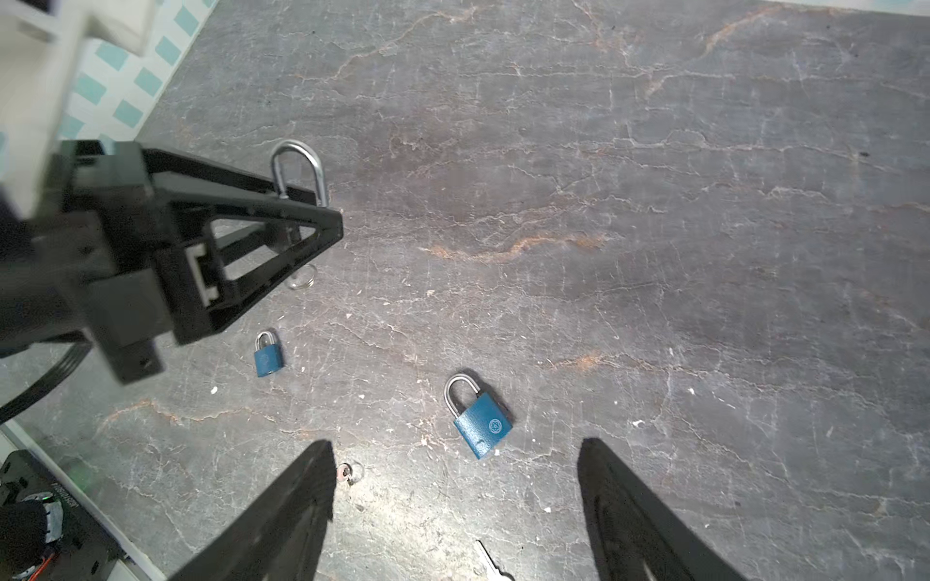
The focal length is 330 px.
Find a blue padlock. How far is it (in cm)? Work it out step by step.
Position in the image: (482, 424)
Edge pixels: (455, 425), (493, 399)
Span in pixels = sqrt((493 - 455)^2 + (425 - 399)^2) = 46 px
Actual span: about 3.7 cm
Depth = focal length * actual span / span in pixels = 330 * 3.7 / 46 = 26.5 cm
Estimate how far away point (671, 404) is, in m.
0.25
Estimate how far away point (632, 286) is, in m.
0.28
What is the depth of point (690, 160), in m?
0.30
